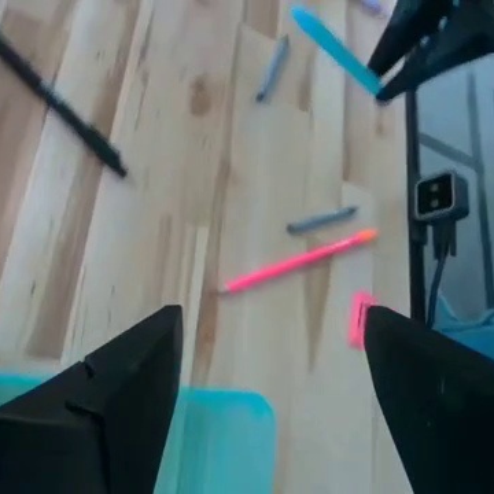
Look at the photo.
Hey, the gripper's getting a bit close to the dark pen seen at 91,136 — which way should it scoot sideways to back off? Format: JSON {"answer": "right"}
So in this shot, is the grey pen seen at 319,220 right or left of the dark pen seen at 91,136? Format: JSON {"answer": "right"}
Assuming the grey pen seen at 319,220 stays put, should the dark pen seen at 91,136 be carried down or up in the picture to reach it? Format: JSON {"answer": "down"}
